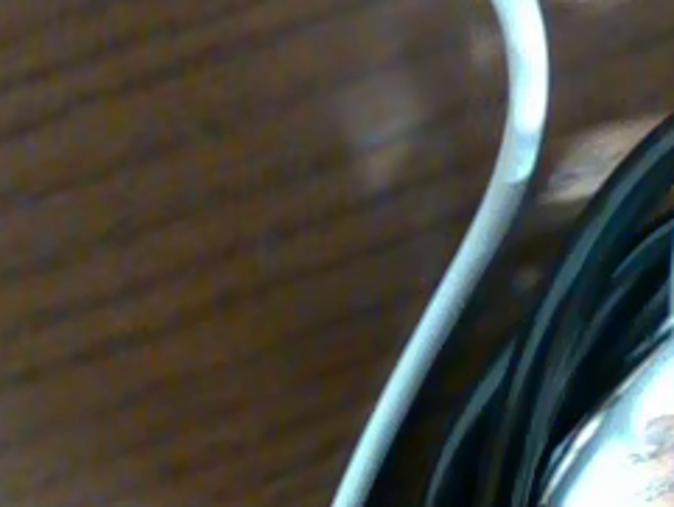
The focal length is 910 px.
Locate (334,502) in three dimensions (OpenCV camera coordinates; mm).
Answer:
(0, 25, 92)

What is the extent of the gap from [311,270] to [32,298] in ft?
0.077

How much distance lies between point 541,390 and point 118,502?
0.041m

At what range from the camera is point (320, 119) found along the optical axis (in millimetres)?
80

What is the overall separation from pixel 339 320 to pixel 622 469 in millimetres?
37

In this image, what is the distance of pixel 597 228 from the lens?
3.25 inches

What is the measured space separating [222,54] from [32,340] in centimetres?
2.9

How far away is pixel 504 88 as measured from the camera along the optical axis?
8.1 cm

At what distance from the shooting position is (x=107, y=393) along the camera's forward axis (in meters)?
0.084

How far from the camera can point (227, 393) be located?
0.283ft

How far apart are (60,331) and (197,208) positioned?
1.6 cm

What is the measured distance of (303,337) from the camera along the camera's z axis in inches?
3.38

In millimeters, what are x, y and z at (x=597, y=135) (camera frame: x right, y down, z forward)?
(25, -11, 84)

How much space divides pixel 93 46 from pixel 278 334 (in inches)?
1.14

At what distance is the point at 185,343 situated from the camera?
0.276ft

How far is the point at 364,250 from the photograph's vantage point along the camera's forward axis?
0.276 feet

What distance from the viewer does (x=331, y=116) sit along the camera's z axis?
0.262ft

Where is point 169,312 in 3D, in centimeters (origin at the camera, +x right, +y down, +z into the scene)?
(-1.4, 0.5, 8.3)
